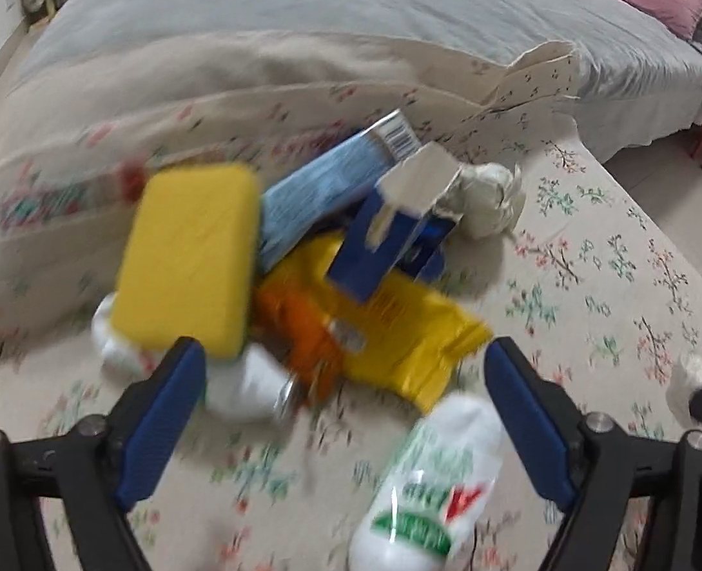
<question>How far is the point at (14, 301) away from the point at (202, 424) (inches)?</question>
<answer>Approximately 5.3 in.</answer>
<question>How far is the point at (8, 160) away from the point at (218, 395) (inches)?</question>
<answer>Approximately 6.9 in.</answer>
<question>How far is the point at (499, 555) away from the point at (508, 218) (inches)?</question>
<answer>Approximately 8.2 in.</answer>
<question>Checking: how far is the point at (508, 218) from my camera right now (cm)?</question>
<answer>Approximately 24.8 cm.</answer>
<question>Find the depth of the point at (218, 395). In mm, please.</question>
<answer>Approximately 175 mm.</answer>
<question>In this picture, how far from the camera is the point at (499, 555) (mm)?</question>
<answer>Approximately 164 mm.</answer>
